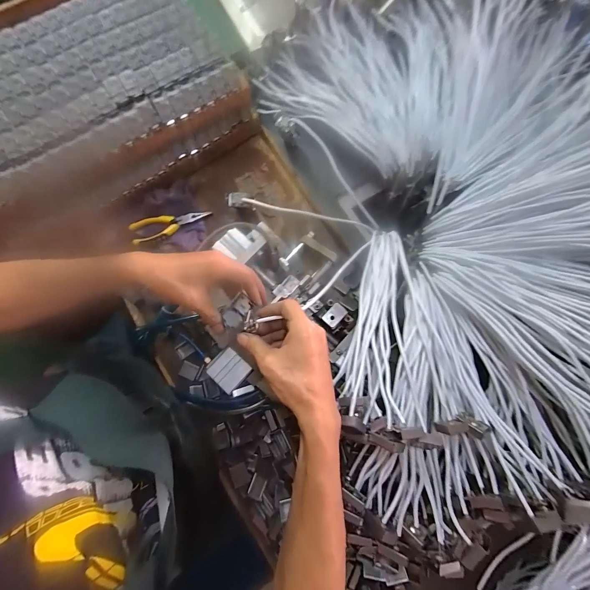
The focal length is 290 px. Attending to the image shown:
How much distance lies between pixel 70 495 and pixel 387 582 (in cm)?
43.8

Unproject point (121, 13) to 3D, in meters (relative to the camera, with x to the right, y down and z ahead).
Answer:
(-0.278, -0.451, 0.462)

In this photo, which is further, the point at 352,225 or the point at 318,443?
the point at 352,225

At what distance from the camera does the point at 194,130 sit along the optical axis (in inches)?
19.37

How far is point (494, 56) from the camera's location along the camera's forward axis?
48.0 cm

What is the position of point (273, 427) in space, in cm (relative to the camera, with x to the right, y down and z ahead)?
(-3.4, 20.4, 44.3)

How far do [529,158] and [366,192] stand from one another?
26.2 centimetres

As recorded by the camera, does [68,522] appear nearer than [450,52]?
Yes

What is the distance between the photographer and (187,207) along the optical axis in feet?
1.776

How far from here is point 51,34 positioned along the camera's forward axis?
17.72 inches

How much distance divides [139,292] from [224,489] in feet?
1.130

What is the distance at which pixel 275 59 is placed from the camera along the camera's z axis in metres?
0.554

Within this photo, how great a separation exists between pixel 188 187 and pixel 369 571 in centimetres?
69.2

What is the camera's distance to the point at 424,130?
1.682 ft

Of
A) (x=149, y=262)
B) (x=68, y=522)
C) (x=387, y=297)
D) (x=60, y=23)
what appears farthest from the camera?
(x=60, y=23)

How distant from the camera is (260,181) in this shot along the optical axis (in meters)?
0.574

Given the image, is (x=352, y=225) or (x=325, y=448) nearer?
(x=325, y=448)

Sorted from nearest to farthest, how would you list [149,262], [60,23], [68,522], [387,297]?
[68,522]
[149,262]
[387,297]
[60,23]

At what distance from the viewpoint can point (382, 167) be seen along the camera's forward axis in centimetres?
54.8

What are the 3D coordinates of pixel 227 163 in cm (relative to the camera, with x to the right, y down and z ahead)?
(-13.5, -26.3, 57.4)

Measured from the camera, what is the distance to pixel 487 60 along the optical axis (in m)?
0.478

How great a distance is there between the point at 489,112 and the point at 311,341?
0.500m

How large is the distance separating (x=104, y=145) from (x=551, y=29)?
0.761 metres
